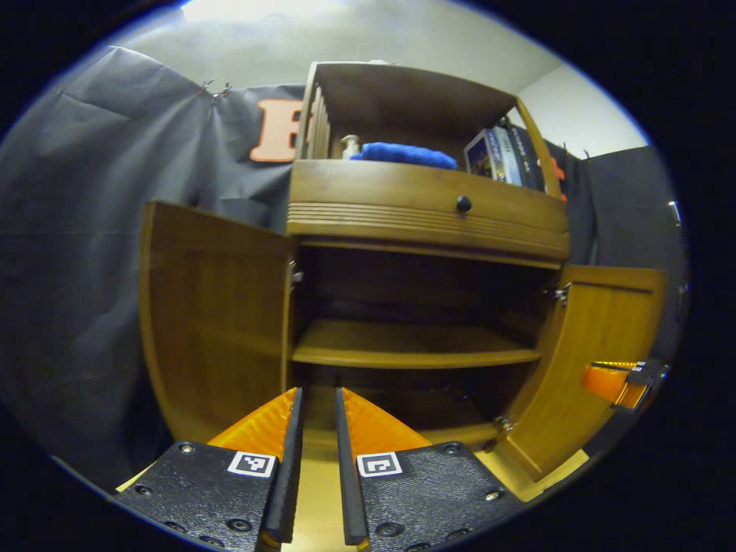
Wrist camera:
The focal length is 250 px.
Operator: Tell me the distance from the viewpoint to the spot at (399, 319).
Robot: 27.3 inches.
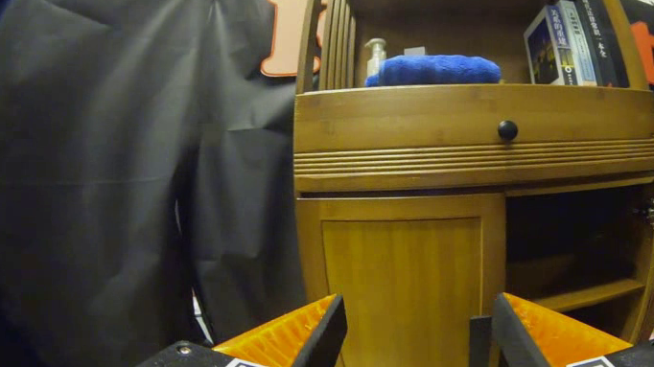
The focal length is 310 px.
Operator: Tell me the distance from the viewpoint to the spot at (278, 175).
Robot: 30.0 inches.
